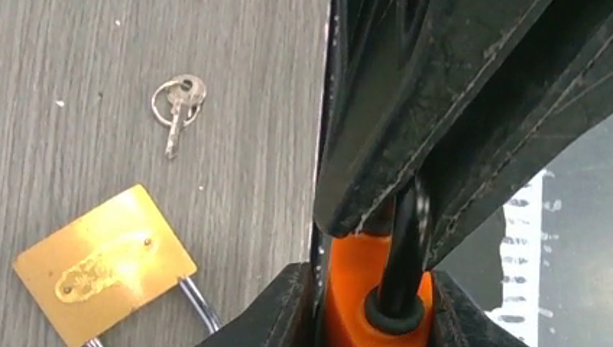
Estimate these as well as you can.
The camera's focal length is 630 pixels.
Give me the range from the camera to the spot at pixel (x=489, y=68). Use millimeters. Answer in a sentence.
The camera sees the spot at pixel (x=489, y=68) at a depth of 81mm.
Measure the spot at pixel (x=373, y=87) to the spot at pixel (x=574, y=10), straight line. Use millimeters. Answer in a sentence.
The 3D distance between the spot at pixel (x=373, y=87) and the spot at pixel (x=574, y=10) comes to 32mm.
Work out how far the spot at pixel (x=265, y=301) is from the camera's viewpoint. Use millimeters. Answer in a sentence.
The spot at pixel (x=265, y=301) lies at roughly 112mm from the camera.
